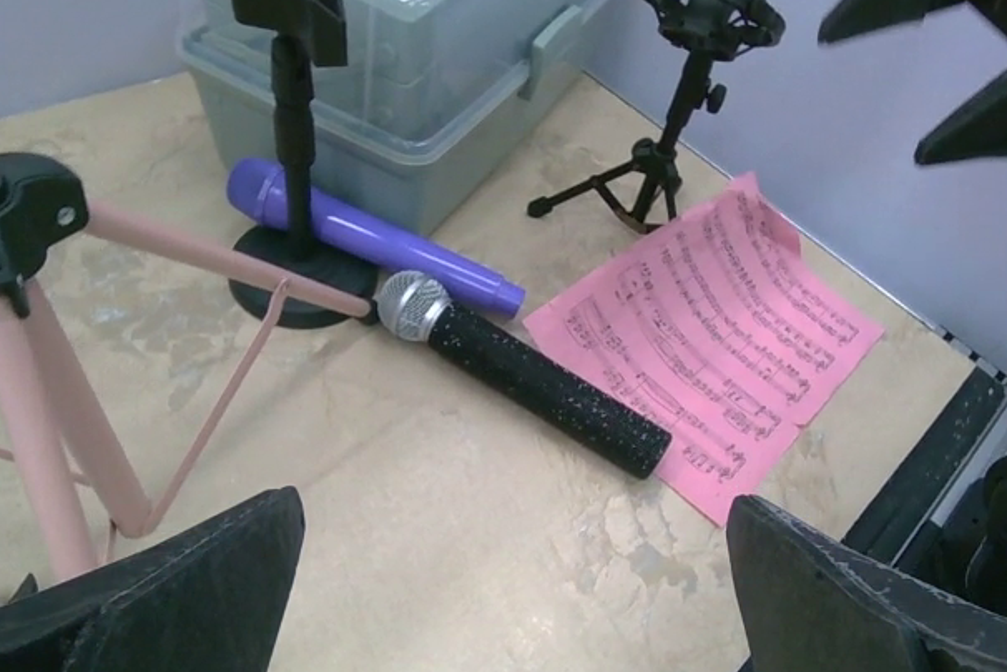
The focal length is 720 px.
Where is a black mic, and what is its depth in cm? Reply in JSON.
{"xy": [419, 316], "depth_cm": 50.9}
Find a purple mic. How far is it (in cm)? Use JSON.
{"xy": [351, 230], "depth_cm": 53.2}
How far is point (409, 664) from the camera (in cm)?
40.7
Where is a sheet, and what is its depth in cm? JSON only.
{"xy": [703, 330], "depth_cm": 61.0}
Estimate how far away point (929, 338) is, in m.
0.677
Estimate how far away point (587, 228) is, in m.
0.662
